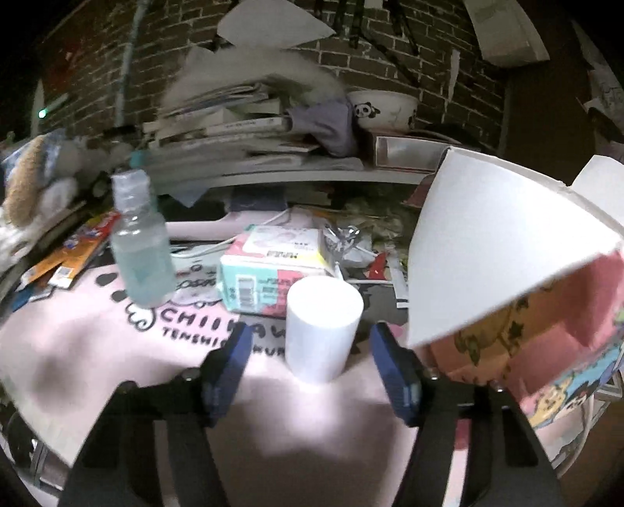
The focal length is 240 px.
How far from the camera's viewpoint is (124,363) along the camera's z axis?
0.114 meters

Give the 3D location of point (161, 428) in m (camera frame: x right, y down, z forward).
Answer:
(-0.083, 0.090, 0.088)

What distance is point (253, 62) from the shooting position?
328 millimetres

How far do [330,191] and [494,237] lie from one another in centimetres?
32.9

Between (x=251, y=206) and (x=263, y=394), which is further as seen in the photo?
(x=251, y=206)

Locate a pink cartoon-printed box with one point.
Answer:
(546, 343)

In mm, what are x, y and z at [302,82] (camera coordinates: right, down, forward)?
(-17, -340, 353)

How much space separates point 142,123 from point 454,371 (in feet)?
2.925

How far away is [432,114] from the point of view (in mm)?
505

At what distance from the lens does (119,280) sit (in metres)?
0.182

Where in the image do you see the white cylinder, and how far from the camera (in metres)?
[321, 327], 0.108 metres

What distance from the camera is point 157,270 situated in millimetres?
152

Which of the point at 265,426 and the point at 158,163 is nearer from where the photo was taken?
the point at 265,426

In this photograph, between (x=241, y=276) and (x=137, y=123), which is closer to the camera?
(x=241, y=276)

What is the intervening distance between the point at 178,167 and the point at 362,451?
36.9 centimetres

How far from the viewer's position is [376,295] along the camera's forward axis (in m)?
0.212

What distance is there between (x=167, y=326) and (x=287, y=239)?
113 mm

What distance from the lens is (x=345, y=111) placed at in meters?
0.298

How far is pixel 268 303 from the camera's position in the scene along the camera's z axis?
0.534 feet
